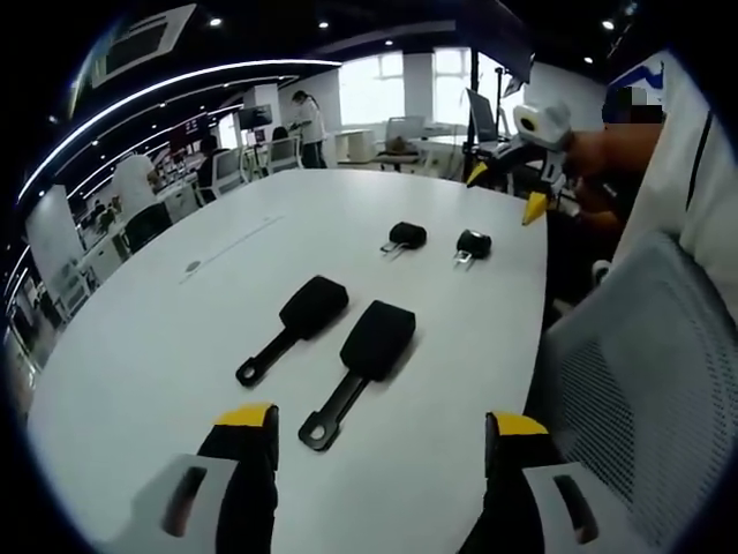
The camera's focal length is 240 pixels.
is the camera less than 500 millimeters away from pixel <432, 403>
yes
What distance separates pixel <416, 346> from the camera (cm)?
The camera is 24.8 centimeters from pixel <416, 346>.
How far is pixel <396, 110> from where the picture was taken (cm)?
It's roughly 349.5 centimeters from the lens.
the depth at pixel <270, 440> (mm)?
Its depth is about 78 millimeters.
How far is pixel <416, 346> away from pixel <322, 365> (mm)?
98 millimeters or so.
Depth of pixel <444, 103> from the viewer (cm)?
Approximately 308.3 centimeters.
